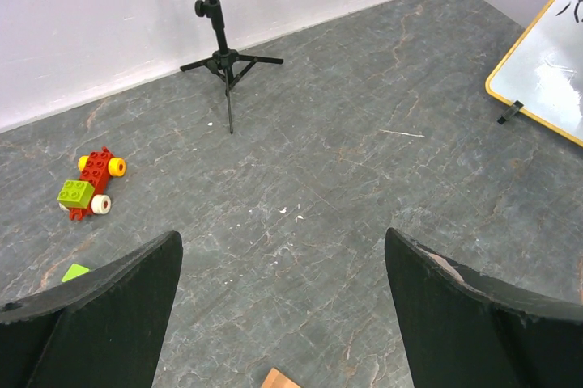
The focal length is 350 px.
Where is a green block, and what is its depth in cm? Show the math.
Position in the image: (77, 191)
Edge pixels: (74, 207), (76, 180)
Span in pixels = √((76 − 74)² + (207 − 180)²) = 27 px
Actual span ≈ 3.6 cm
Distance = focal length × actual span / span in pixels = 350 × 3.6 / 27 = 46.7 cm
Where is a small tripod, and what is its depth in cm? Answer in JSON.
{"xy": [217, 65], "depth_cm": 56.1}
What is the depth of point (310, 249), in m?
0.46
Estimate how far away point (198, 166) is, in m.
0.53
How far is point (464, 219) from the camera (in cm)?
47.3
